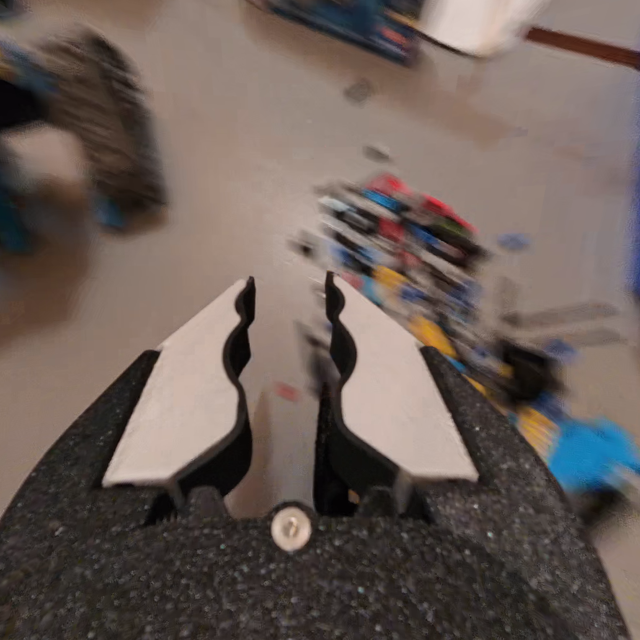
Question: Need to know if point (209,172) is further from the camera than point (388,575).
Answer: yep

Question: I'd like the distance from the camera to point (532,588). A rough figure will do. Spell it out.
Answer: five centimetres

Question: Looking at this photo, what's the depth of point (13,129)? A rough figure will do. Spell it out.
Answer: twenty centimetres

Question: depth of point (136,5)
A rough figure will do. Spell it out.
Answer: thirty-one centimetres

Question: is point (546,52) nearer to camera compared to point (639,311)
Answer: nope

Question: How far is point (639,311) from point (532,588)? A rough figure will do. Spell it out.
Answer: twenty-four centimetres

